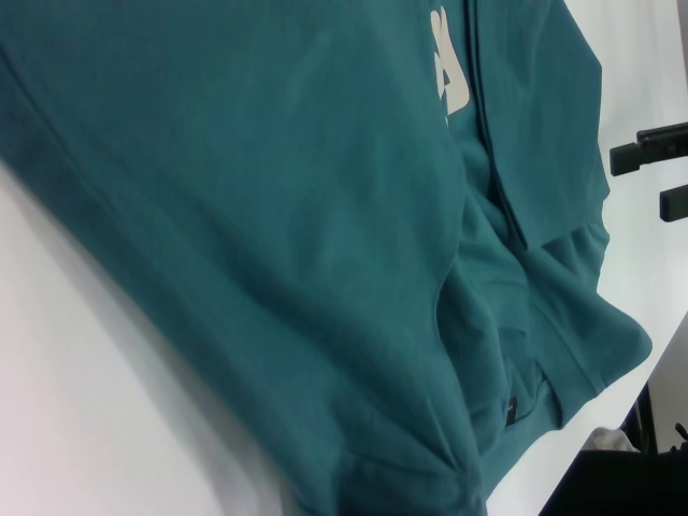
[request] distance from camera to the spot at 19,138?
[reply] 0.146 m
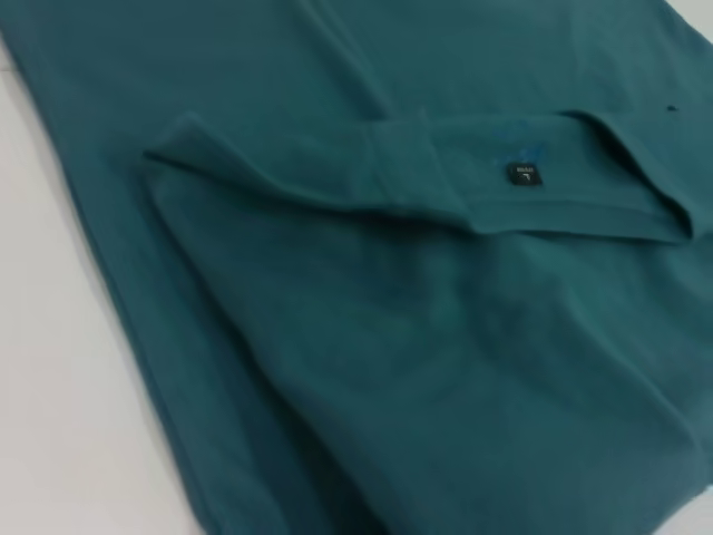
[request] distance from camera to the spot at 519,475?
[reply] 0.222 m
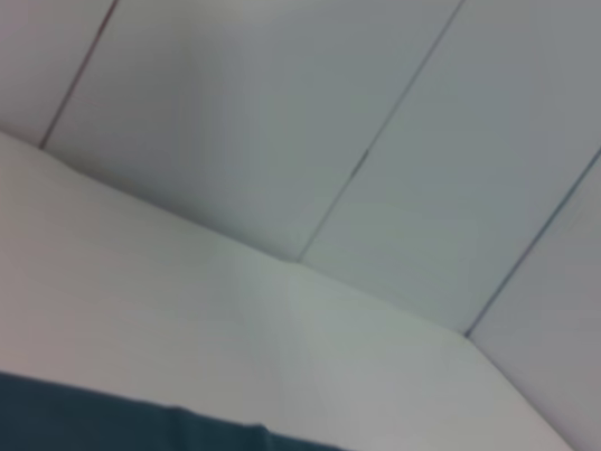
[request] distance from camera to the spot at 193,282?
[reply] 0.726 m
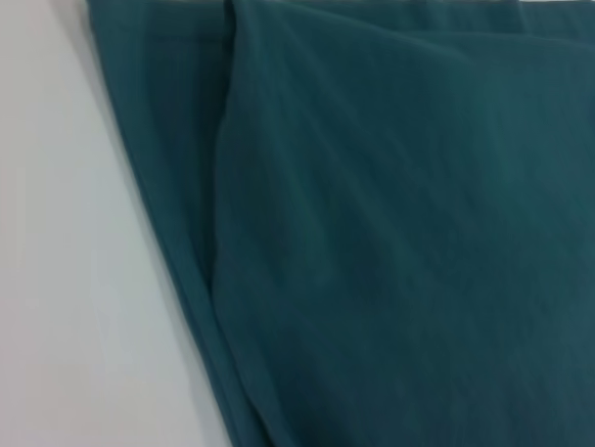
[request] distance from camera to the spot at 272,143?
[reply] 0.243 m
